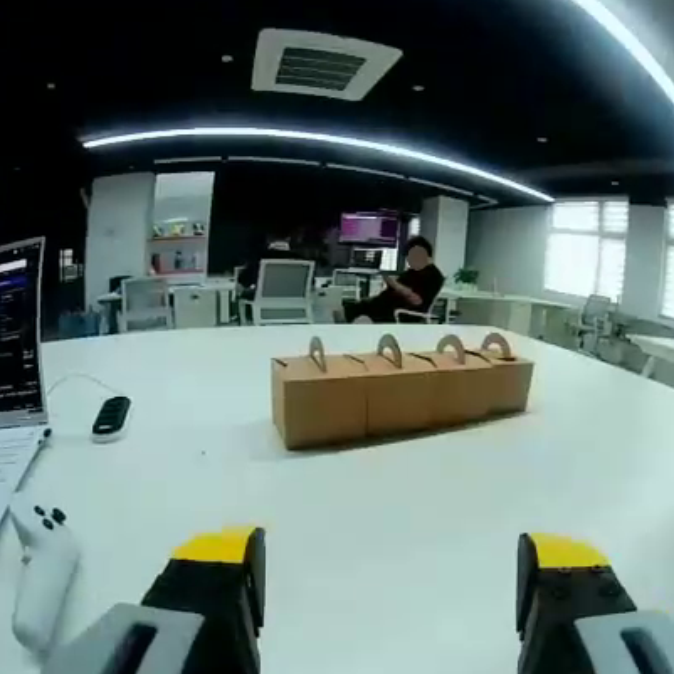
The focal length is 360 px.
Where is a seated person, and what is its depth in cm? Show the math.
Pixel: (404, 281)
Edge pixels: (385, 279), (421, 314)
Apparent span = sqrt((421 - 385)^2 + (314 - 279)^2) = 50 px
Actual span ≈ 39.7 cm
Distance from the camera = focal length * actual span / apparent span = 360 * 39.7 / 50 = 285.8 cm
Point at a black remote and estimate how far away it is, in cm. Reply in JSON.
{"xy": [110, 417], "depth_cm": 36.8}
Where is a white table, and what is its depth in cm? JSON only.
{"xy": [373, 513], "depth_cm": 29.4}
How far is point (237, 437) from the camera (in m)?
0.397
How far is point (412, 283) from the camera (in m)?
2.773
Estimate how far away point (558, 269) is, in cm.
509.0
